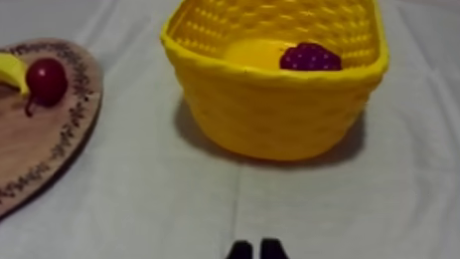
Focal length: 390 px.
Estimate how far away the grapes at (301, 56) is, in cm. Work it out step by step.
Physical size ≈ 5.5 cm
Opposite edges: (281, 56), (338, 56)
Apparent size = 338 - 281 = 57 px
Distance = focal length * physical size / apparent size = 390 * 5.5 / 57 = 37.6 cm
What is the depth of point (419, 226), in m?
0.295
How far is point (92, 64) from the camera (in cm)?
40.4
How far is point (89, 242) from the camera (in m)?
0.274
